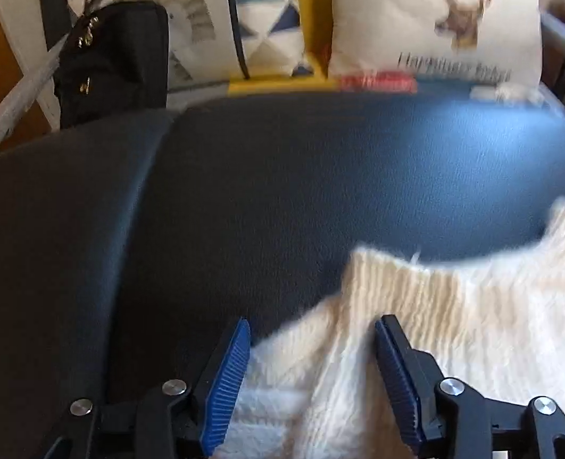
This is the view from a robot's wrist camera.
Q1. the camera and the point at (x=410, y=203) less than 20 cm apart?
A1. yes

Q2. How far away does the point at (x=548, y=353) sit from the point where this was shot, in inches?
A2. 3.8

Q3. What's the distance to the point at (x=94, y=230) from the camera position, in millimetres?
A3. 178

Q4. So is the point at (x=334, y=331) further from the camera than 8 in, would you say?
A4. no

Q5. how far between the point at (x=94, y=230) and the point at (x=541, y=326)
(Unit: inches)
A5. 9.5

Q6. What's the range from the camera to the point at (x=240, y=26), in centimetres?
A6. 49.8

